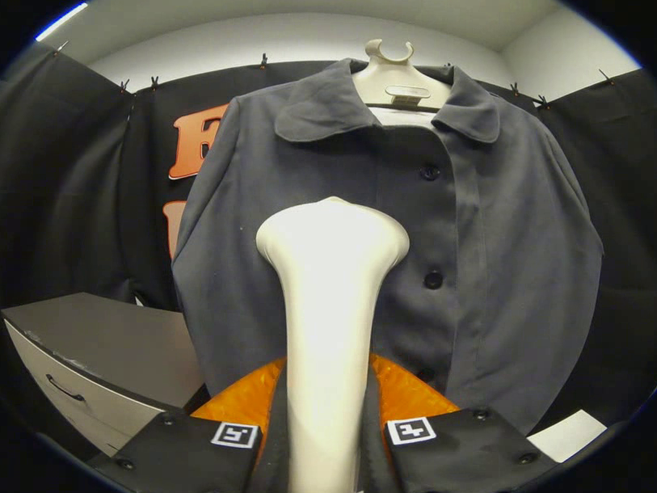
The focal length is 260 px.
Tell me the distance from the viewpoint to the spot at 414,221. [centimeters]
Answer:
19.5 centimetres
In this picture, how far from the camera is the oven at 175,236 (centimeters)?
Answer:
There isn't an oven in this view.
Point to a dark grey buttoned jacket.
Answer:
494,254
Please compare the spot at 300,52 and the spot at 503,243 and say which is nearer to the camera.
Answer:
the spot at 503,243
